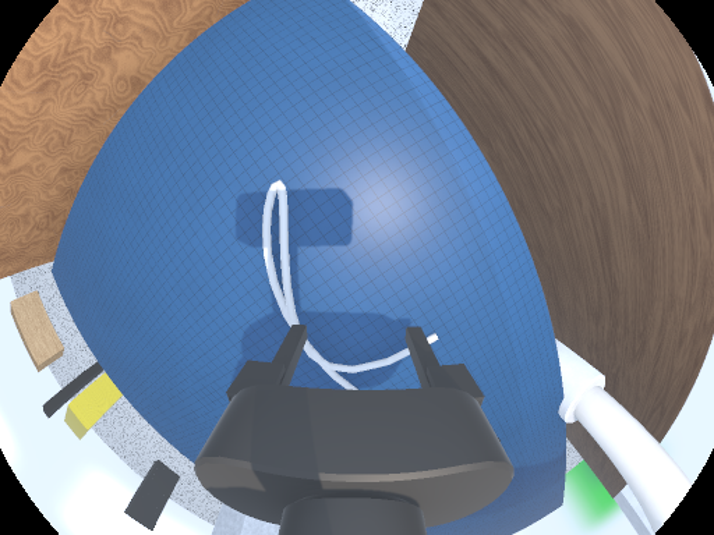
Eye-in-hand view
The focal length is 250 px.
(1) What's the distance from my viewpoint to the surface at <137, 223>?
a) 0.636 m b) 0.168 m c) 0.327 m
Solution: b) 0.168 m
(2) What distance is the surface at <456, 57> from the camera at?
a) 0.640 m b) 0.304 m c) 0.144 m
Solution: b) 0.304 m
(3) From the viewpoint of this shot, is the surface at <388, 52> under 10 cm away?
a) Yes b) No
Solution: b) No
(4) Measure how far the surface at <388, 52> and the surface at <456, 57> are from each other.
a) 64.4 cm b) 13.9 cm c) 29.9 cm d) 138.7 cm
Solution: c) 29.9 cm
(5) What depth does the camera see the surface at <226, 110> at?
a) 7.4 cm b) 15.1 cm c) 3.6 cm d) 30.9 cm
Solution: b) 15.1 cm
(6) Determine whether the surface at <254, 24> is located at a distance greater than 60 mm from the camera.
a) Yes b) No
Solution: a) Yes
